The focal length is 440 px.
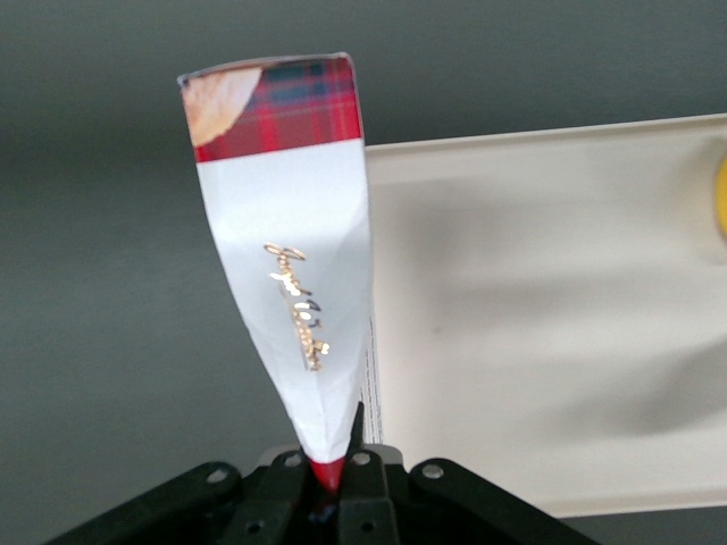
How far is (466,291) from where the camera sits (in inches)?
11.98

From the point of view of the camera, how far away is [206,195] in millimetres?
108

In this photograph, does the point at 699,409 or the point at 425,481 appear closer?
the point at 425,481

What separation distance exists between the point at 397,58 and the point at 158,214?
19.9 cm

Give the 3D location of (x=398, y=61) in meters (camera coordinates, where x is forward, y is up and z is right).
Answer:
(0.301, 0.149, 0.022)

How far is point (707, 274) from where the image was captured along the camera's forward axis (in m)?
0.300

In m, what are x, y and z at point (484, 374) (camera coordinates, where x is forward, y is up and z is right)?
(0.308, -0.067, 0.082)

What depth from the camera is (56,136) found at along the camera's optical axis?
30.9cm

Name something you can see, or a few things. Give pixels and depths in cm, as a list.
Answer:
- grey table (102,340): 31.6 cm

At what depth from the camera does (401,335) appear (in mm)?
308

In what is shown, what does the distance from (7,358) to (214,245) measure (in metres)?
0.173

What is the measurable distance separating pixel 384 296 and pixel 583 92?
195 millimetres

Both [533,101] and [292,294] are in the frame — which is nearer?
[292,294]

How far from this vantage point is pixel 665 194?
11.70 inches

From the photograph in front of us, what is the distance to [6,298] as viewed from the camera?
0.315m

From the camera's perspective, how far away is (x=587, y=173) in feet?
0.976

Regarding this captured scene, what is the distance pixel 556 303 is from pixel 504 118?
132 mm

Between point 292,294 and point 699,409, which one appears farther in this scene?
point 699,409
